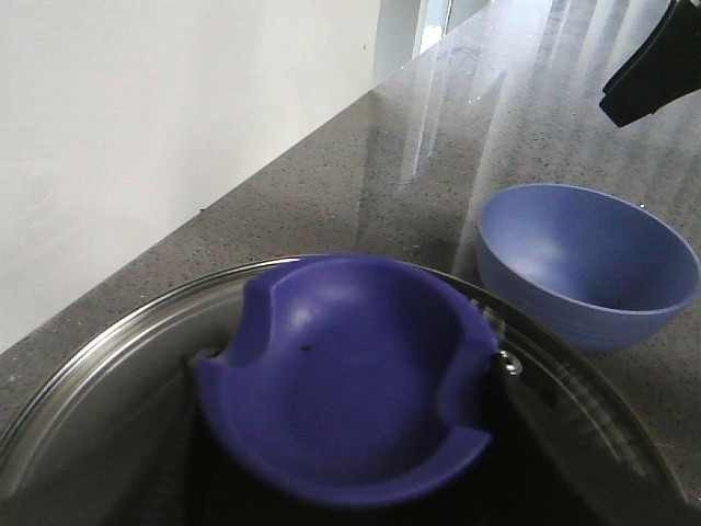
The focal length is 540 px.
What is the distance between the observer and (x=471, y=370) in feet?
0.343

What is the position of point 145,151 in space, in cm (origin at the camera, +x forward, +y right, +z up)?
(38.3, -14.6, 6.3)

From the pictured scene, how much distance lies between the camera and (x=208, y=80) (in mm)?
424

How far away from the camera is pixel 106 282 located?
38.8 cm

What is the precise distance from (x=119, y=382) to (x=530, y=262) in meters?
0.339

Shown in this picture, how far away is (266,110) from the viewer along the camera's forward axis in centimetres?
51.2

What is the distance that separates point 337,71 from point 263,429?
578mm

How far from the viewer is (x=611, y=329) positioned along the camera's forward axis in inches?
12.91

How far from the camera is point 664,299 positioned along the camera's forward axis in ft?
1.269

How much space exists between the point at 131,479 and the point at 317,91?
0.546m

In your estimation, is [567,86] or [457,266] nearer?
[457,266]

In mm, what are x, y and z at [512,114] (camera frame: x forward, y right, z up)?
(702, 208, 164)

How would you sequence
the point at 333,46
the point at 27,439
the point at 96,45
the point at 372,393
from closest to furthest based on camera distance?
the point at 372,393 < the point at 27,439 < the point at 96,45 < the point at 333,46

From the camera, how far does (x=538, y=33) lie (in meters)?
1.008

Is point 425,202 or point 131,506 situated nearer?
point 131,506

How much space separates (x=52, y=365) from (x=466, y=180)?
401 millimetres

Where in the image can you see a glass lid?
[111,374]

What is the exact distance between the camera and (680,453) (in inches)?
12.69
